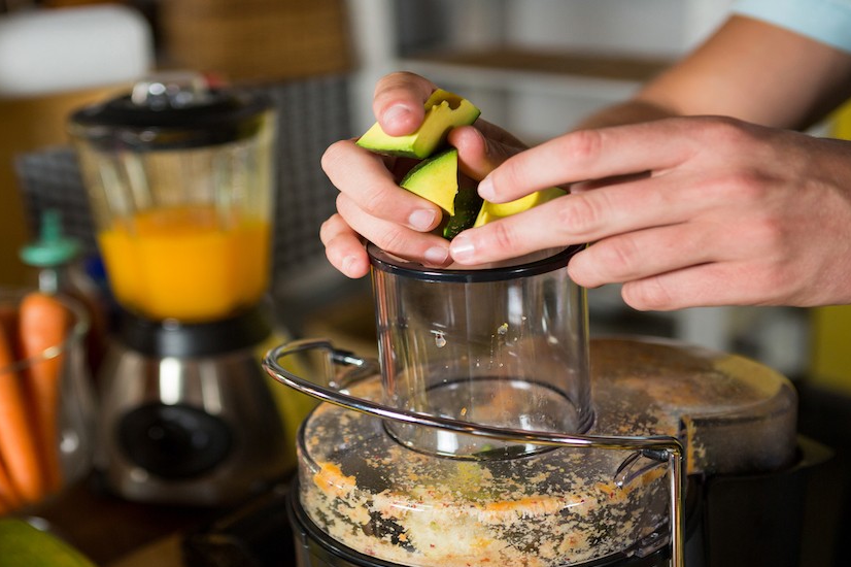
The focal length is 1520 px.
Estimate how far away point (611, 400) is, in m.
0.893
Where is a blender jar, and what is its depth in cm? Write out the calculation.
Pixel: (181, 195)
Edges: (161, 75), (201, 321)
Apparent size = sqrt((201 - 161)^2 + (321 - 75)^2) = 249 px
Real size: about 20.4 cm
Distance = focal length * real size / apparent size = 1520 * 20.4 / 249 = 124.5 cm
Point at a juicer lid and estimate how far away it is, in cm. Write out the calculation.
Pixel: (540, 482)
Edges: (302, 494), (791, 427)
Apparent size = sqrt((791 - 302)^2 + (494 - 427)^2) = 494 px
Real size: about 27.3 cm
Distance = focal length * real size / apparent size = 1520 * 27.3 / 494 = 84.0 cm
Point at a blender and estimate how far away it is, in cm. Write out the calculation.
Pixel: (188, 291)
Edges: (172, 75), (198, 503)
Apparent size = sqrt((198 - 172)^2 + (503 - 75)^2) = 429 px
Real size: about 34.7 cm
Distance = focal length * real size / apparent size = 1520 * 34.7 / 429 = 122.9 cm
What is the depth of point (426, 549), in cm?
82.1
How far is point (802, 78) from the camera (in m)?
1.188
